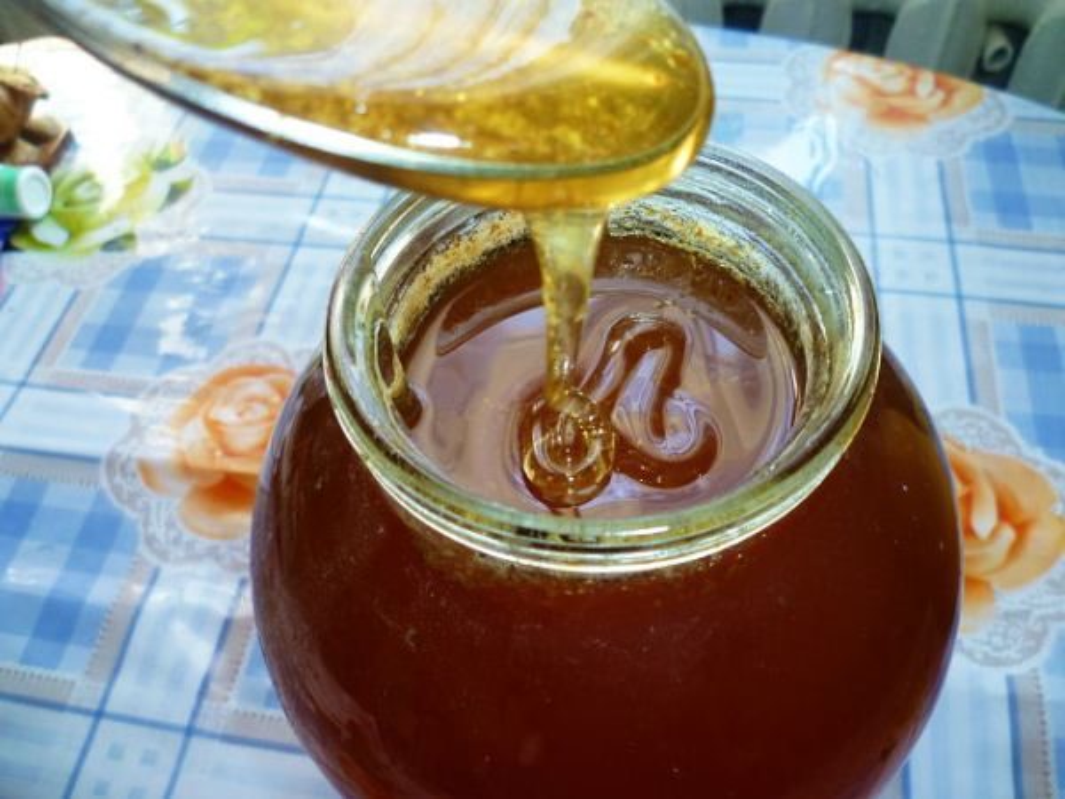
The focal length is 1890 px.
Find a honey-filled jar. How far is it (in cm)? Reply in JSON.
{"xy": [641, 576], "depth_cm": 30.0}
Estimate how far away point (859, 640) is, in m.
0.311
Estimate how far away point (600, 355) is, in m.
0.348
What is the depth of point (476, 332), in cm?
34.8
